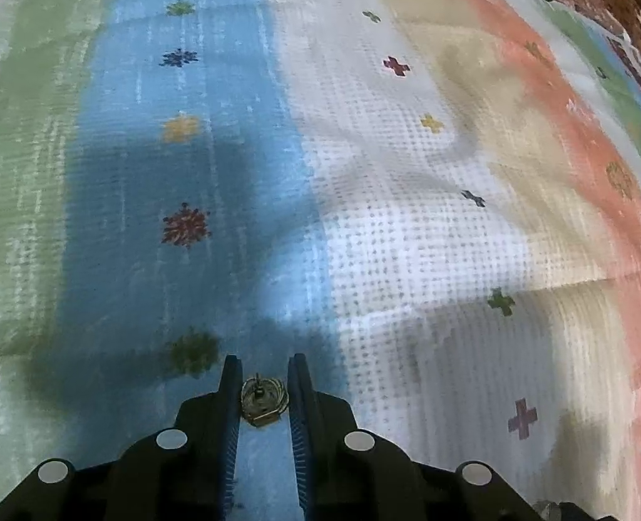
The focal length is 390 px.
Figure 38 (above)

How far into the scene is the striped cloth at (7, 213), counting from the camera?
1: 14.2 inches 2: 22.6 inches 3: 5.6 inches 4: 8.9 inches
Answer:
3
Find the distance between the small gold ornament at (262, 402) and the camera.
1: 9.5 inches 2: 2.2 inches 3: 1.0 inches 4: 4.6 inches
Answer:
4
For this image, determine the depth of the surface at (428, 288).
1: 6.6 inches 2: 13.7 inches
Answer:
1
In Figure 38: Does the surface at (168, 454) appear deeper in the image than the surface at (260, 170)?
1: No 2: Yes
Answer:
1
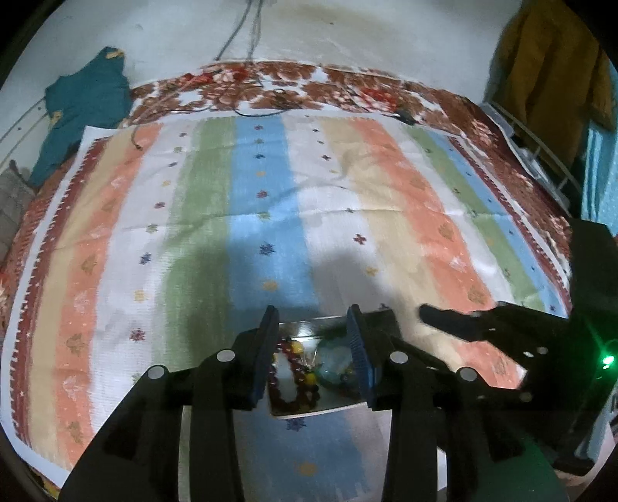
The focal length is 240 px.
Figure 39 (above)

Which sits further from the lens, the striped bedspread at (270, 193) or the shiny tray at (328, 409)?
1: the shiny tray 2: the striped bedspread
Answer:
2
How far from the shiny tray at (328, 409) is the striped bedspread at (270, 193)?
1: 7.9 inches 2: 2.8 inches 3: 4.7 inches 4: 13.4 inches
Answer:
4
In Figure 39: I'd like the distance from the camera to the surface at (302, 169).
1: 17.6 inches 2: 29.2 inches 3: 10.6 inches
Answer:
1
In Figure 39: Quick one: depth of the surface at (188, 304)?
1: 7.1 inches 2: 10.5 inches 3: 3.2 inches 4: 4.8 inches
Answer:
2
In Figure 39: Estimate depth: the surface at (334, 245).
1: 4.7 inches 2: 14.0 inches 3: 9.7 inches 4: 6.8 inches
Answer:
2
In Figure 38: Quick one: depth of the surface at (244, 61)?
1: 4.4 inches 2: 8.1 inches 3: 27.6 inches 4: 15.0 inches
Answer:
2
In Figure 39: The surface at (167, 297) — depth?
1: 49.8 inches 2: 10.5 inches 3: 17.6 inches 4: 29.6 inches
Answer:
2
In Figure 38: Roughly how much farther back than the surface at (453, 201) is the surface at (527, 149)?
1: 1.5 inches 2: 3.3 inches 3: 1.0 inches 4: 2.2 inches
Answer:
1
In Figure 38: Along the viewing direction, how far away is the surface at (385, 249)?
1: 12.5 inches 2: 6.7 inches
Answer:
2
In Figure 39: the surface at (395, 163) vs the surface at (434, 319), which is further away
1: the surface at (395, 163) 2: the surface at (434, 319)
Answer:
1
